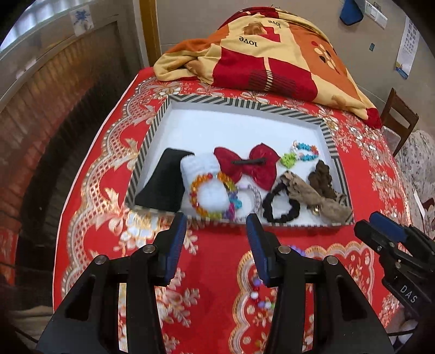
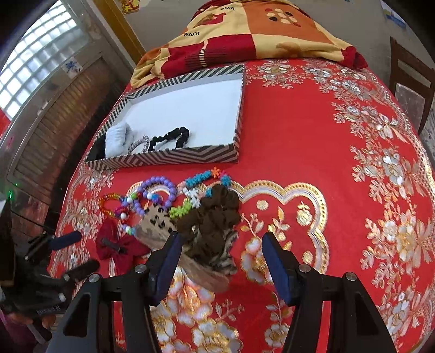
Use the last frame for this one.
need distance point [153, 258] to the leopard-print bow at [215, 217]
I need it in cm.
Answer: 8.5 cm
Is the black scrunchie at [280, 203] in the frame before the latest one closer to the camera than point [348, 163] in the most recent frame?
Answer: no
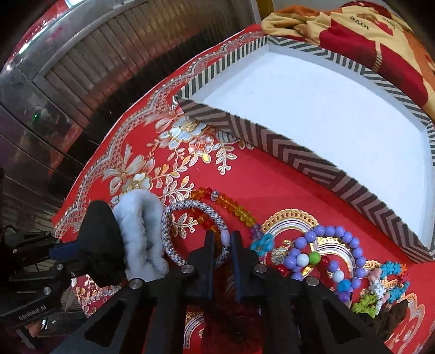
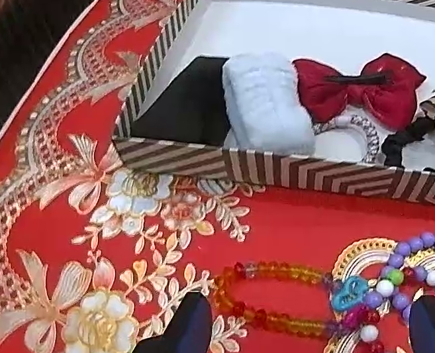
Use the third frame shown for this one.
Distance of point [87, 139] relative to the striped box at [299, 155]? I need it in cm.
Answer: 42.8 cm
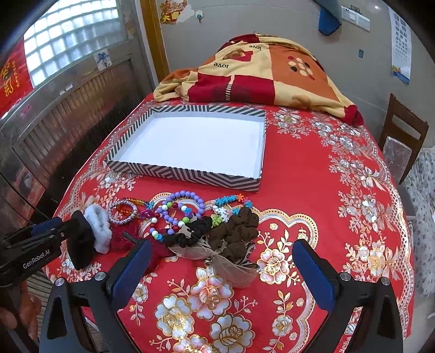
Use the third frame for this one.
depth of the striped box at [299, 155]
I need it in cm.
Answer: 11.2 cm
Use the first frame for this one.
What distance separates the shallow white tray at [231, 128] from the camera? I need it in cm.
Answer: 29.7 cm
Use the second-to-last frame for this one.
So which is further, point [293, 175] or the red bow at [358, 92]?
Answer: the red bow at [358, 92]
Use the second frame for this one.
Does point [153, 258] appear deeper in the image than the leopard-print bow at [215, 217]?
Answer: no
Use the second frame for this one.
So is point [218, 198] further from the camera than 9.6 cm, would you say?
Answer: yes
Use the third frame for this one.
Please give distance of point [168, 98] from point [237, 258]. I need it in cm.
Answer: 25.0 cm
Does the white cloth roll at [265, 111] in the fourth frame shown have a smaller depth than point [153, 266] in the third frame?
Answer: no
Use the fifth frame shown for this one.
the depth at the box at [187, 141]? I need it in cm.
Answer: 36.0 cm
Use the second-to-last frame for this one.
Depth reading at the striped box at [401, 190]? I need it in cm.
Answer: 23.0 cm
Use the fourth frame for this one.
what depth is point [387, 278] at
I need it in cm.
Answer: 20.4 cm
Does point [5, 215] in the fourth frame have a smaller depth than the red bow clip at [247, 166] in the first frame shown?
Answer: no
